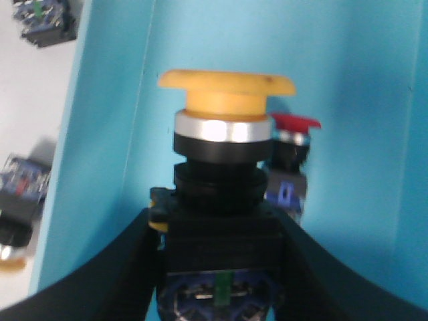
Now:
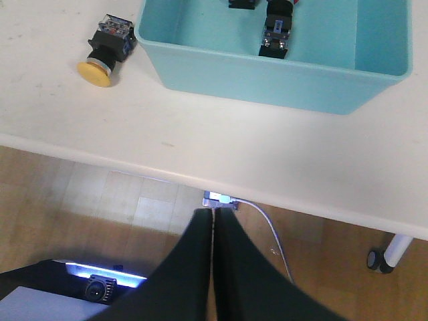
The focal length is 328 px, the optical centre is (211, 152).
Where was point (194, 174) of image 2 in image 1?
out of view
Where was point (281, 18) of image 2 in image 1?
[289, 179]
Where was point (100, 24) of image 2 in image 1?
[2, 175]
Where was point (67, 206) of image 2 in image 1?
hidden
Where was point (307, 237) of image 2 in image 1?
hidden
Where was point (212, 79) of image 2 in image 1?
hidden
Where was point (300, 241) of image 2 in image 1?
hidden
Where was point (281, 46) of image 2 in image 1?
hidden
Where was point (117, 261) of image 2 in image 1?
hidden
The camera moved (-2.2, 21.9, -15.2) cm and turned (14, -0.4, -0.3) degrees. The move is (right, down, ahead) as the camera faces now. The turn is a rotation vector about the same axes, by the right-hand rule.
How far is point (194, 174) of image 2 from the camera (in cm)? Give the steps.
In image 1: out of view, so can't triangulate
Depth: about 36.0 cm
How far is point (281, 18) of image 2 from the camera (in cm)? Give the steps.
In image 1: (289, 179)
Lens distortion: small
Without the rotation = (289, 179) rotated by (-14, 0.4, 0.3) degrees = (295, 264)
Parallax in y = 264 - 18 = 246 px
Pixels from centre = 264 - 152 = 112 px
Depth = (focal length * move down - pixels from centre * move ahead) / parallax = (328 * 21.9 - 112 * (-15.2)) / 246 = (7183.2 - (-1702.4)) / 246 = 8885.6 / 246 = 36.1 cm
